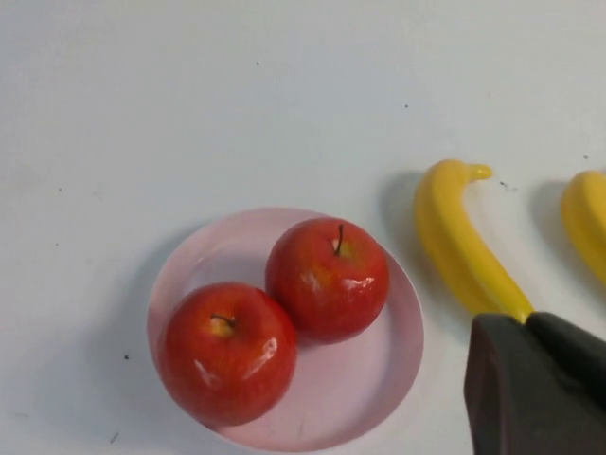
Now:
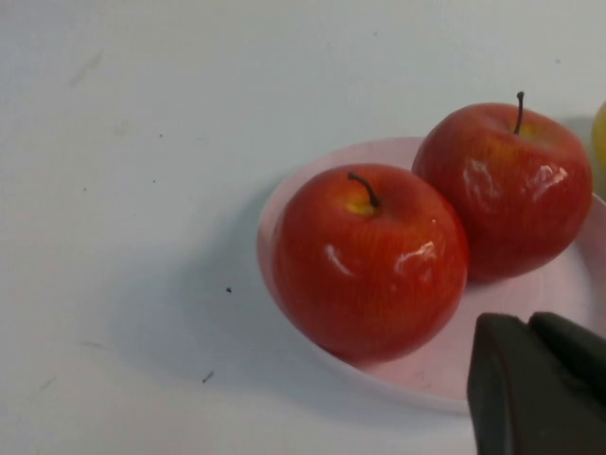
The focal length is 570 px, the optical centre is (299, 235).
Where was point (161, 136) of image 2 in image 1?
[58, 192]
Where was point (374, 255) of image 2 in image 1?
[229, 373]
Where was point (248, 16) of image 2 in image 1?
[134, 37]
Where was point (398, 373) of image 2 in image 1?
[253, 423]
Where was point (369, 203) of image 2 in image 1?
[228, 324]
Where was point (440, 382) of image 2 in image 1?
[282, 428]
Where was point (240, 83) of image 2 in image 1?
[128, 127]
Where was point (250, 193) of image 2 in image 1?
[141, 256]
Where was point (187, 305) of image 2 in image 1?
[93, 373]
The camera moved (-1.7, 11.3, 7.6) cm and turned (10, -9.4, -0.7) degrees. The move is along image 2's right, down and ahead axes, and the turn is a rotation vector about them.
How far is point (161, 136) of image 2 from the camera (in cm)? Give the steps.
Same point in image 1: (58, 192)
Lens distortion: small
Corrected for the turn = (58, 192) rotated by (-10, 9.4, 0.7) degrees = (162, 289)
Parallax in y = 289 − 136 = 153 px
Pixels from centre = 289 − 235 = 54 px
Depth = (focal length × move down − pixels from centre × move ahead) ÷ parallax = (570 × 11.3 − 54 × 7.6) ÷ 153 = (6441 − 410.4) ÷ 153 = 6030.6 ÷ 153 = 39.4 cm
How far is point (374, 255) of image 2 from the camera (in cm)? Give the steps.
Same point in image 1: (229, 373)
Lens distortion: small
Corrected for the turn = (229, 373) rotated by (-10, 9.4, 0.7) degrees = (319, 483)
Parallax in y = 483 − 255 = 228 px
Pixels from centre = 483 − 235 = 248 px
Depth = (focal length × move down − pixels from centre × move ahead) ÷ parallax = (570 × 11.3 − 248 × 7.6) ÷ 228 = (6441 − 1884.8) ÷ 228 = 4556.2 ÷ 228 = 20.0 cm
